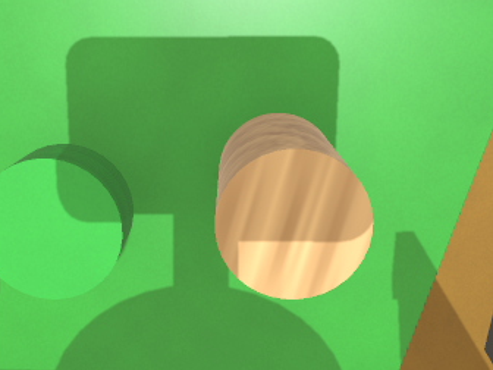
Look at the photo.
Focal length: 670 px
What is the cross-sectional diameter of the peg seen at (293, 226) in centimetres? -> 3
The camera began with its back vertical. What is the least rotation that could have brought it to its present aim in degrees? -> 76
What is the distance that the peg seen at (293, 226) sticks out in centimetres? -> 5
